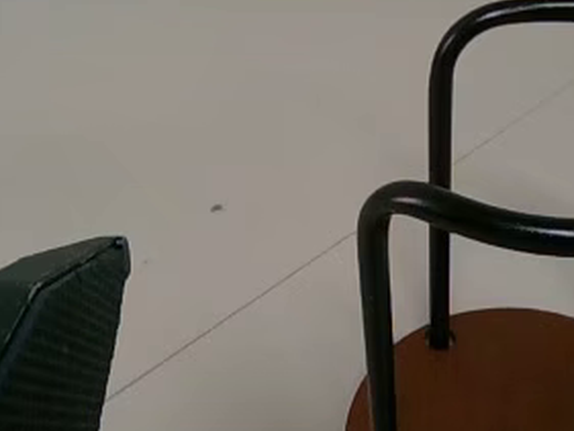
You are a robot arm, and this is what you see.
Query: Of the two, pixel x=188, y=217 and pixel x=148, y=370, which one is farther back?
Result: Given pixel x=188, y=217 and pixel x=148, y=370, the farther one from the lens is pixel x=188, y=217.
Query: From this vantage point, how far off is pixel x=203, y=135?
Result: The picture puts pixel x=203, y=135 at a depth of 40.4 centimeters.
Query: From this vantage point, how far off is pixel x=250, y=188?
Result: From where the picture was taken, pixel x=250, y=188 is about 36.5 centimeters away.
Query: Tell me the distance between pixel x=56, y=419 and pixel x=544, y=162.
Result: As the crow flies, pixel x=56, y=419 to pixel x=544, y=162 is 30.5 centimeters.
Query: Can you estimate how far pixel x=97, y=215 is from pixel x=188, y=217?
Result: The straight-line distance between pixel x=188, y=217 and pixel x=97, y=215 is 4.4 centimeters.
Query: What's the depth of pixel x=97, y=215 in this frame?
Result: Pixel x=97, y=215 sits 36.6 centimeters from the camera.
